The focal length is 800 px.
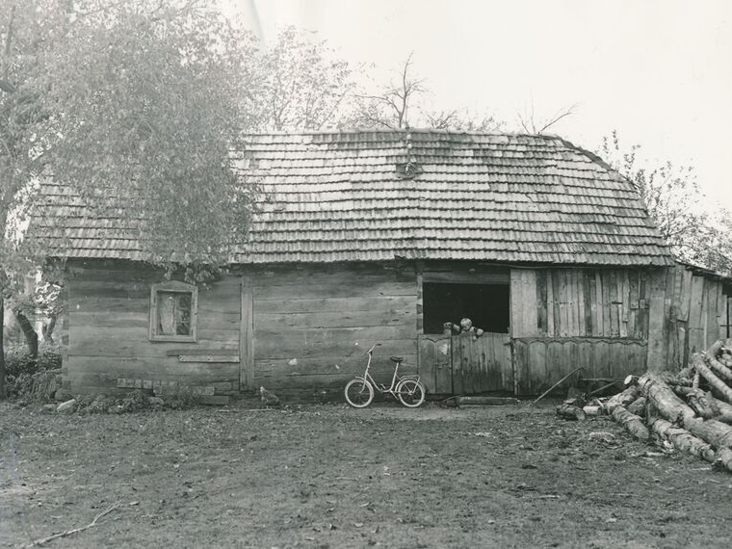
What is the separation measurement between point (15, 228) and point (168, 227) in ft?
6.56

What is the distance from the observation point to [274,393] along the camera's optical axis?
47.5ft

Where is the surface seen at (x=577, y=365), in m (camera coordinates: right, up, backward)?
(3.91, -1.68, -14.73)

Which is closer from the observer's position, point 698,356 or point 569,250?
point 698,356

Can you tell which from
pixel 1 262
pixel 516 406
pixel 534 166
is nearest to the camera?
pixel 1 262

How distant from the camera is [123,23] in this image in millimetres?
10033

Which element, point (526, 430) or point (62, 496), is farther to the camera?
point (526, 430)

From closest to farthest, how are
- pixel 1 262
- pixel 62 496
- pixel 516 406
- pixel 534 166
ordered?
pixel 62 496 → pixel 1 262 → pixel 516 406 → pixel 534 166

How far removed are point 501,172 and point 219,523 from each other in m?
11.1

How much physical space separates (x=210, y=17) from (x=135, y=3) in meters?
1.02

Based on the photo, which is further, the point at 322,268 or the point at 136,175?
the point at 322,268

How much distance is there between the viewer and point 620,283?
49.2ft

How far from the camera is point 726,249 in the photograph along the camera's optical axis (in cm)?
2457

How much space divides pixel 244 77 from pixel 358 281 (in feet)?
13.7

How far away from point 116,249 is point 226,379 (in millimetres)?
3040

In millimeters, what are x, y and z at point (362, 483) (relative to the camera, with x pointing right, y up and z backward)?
(-34, -2096, -7992)

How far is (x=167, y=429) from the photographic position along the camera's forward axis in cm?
1143

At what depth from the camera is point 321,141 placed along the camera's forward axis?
1684 centimetres

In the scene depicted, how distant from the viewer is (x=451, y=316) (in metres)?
19.8

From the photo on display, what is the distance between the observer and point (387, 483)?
7.97m

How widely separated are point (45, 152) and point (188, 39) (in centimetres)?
242

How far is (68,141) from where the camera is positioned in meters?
10.0

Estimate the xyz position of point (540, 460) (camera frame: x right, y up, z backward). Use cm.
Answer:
(198, -211, -900)
